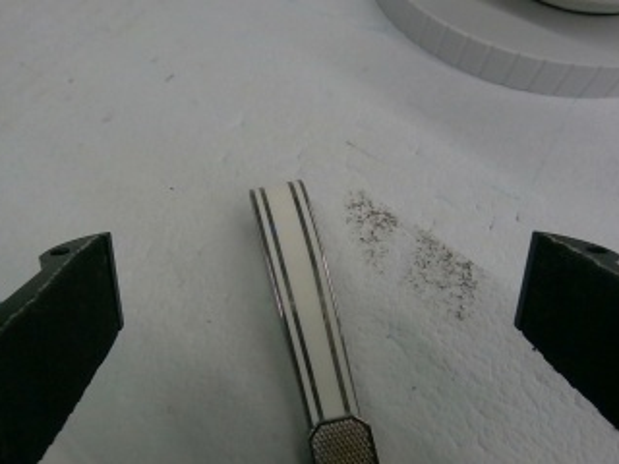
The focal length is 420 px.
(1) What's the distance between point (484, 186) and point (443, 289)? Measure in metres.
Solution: 0.045 m
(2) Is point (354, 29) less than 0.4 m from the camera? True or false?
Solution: True
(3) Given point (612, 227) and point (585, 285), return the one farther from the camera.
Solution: Point (612, 227)
